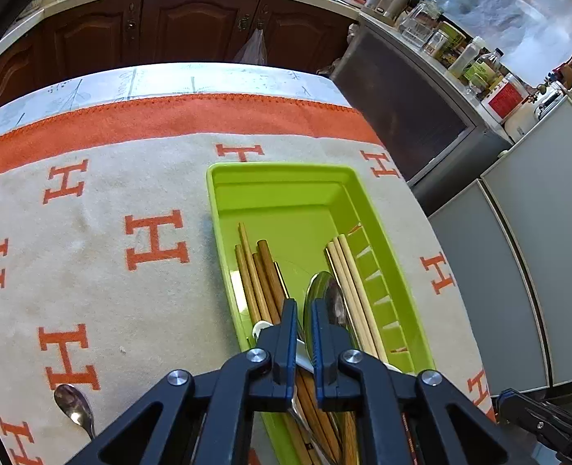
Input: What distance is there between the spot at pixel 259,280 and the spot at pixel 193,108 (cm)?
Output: 20.0 centimetres or so.
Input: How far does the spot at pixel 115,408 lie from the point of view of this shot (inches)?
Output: It's 4.0 inches away.
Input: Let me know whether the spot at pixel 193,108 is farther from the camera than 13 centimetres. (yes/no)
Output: Yes.
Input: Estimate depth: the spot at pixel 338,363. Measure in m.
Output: I'd estimate 0.075 metres.
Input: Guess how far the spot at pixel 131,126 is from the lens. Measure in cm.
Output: 20.6 centimetres, roughly.
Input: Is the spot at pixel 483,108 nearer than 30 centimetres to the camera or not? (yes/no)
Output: No.
